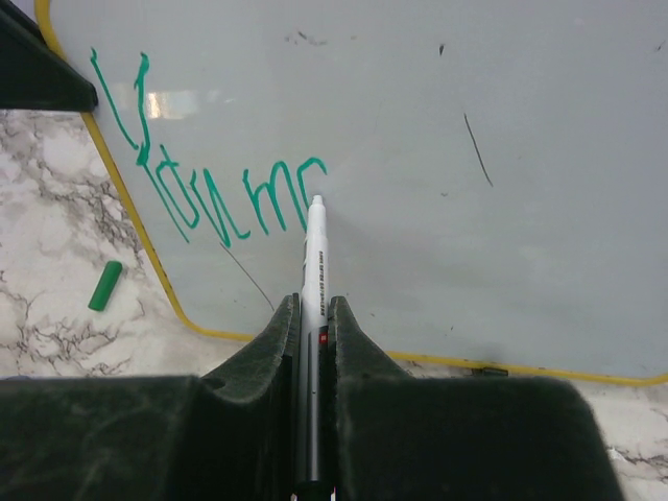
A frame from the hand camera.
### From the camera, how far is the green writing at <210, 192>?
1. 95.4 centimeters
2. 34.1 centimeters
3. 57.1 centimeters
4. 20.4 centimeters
4

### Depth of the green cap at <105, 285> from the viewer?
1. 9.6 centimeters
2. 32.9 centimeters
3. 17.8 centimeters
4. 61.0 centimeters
2

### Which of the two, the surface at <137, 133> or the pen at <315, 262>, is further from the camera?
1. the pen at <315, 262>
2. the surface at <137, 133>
2

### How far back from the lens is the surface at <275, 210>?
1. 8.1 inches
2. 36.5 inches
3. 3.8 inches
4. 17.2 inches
1

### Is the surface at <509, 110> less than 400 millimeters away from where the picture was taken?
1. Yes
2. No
1

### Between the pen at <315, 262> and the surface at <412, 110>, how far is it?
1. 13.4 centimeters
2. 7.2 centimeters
2

